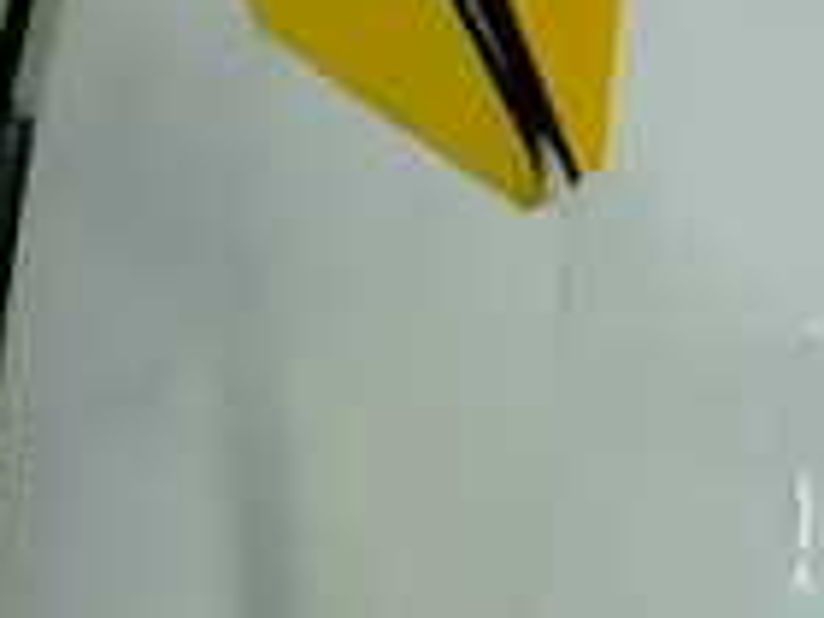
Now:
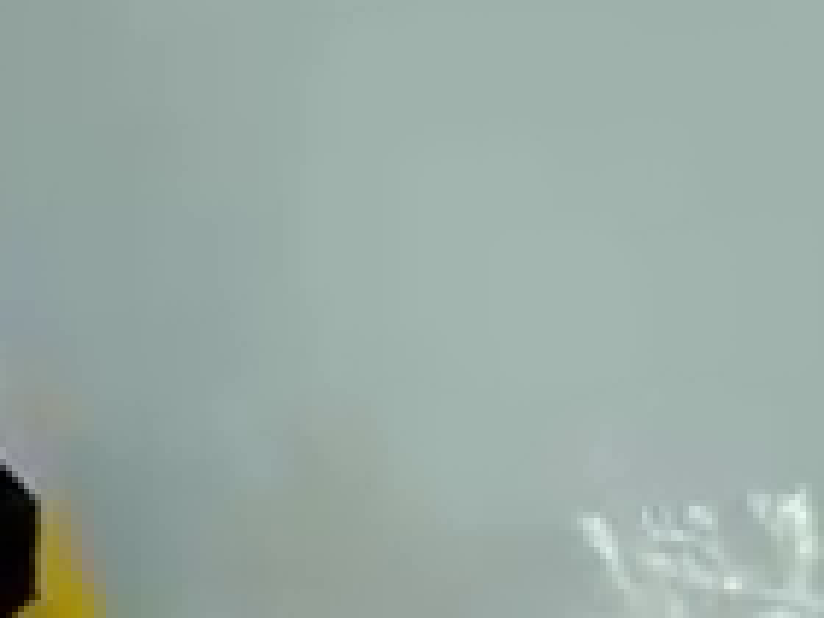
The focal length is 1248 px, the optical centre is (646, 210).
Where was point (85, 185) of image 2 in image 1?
out of view
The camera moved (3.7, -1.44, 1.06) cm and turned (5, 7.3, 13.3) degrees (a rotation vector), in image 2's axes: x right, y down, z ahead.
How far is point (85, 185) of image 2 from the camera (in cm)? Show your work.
Match in image 1: out of view, so can't triangulate
Depth ≈ 30.1 cm
